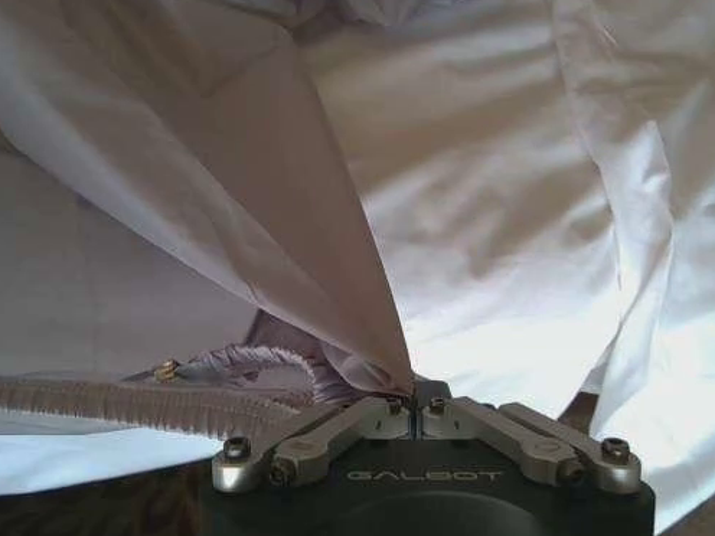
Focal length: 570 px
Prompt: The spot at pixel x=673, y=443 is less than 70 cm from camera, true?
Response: yes

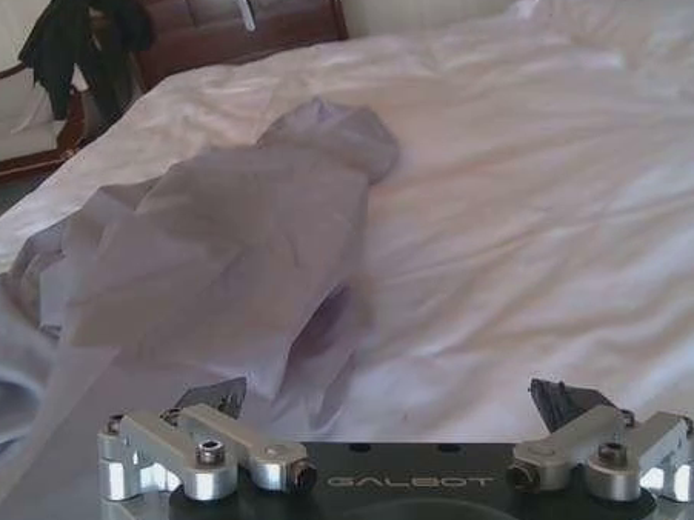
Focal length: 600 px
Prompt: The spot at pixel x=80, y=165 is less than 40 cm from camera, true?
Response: no

